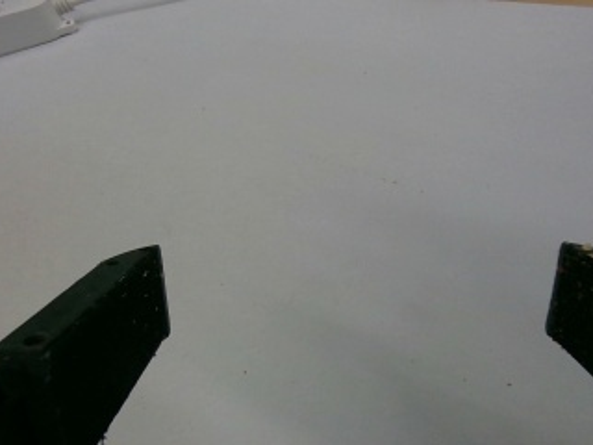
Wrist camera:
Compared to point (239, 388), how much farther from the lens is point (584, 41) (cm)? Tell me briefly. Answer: About 11.6 cm further away.
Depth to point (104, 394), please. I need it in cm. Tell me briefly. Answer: The depth is 7.0 cm.
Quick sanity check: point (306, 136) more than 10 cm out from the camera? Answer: yes
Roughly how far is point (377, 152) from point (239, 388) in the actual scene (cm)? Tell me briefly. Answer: About 14.0 cm, straight-line.
